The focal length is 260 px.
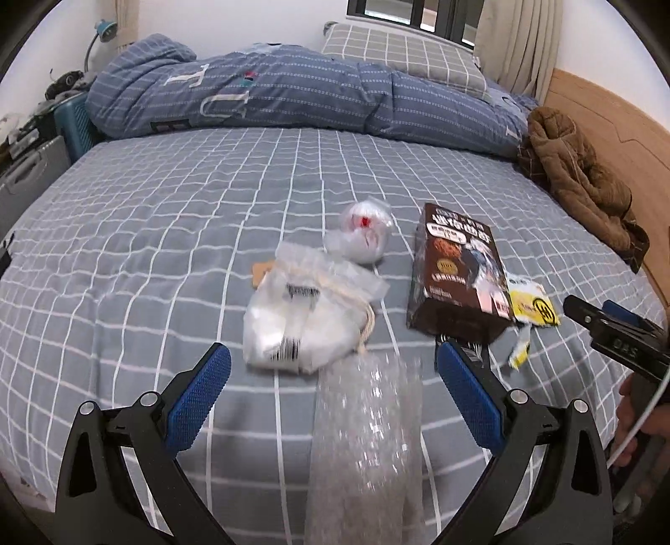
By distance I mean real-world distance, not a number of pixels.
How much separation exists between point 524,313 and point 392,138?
61.8 cm

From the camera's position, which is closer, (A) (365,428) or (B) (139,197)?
(A) (365,428)

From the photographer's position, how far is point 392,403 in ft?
0.449

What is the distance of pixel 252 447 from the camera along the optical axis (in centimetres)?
13.7

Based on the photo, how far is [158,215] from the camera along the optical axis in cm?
29.0

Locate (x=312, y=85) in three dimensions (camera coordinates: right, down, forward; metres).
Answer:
(-0.051, -0.489, 0.533)

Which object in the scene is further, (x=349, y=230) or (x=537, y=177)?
(x=537, y=177)

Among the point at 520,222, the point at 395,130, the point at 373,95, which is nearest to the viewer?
the point at 520,222

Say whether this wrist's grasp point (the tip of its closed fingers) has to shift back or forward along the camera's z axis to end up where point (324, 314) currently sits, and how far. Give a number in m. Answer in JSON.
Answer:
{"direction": "forward", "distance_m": 0.052}

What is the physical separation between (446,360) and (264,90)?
715 mm

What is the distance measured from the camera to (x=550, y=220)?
17.49 inches

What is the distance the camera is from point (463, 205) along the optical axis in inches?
16.12

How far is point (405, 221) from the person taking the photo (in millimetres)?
337

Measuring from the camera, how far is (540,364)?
196 mm

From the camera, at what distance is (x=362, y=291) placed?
0.201 meters

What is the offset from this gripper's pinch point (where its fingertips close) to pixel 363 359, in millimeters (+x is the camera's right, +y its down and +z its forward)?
(20, 20, 31)

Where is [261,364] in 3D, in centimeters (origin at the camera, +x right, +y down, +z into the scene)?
(-4.8, 6.0, 16.5)

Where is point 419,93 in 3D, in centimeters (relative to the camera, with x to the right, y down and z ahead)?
(24.8, -51.6, 56.8)

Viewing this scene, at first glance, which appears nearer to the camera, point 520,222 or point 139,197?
point 139,197

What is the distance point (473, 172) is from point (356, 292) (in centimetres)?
59.6

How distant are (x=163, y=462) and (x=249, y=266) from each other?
218mm

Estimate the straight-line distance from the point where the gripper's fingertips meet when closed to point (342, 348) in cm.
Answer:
4.6

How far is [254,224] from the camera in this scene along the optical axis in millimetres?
297

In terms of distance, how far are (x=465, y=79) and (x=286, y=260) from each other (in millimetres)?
905

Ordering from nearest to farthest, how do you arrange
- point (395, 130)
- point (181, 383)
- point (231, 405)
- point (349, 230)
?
point (181, 383), point (231, 405), point (349, 230), point (395, 130)

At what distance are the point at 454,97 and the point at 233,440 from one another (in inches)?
35.90

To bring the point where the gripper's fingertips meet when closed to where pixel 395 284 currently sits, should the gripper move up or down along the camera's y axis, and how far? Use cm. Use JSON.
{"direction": "up", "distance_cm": 2.6}
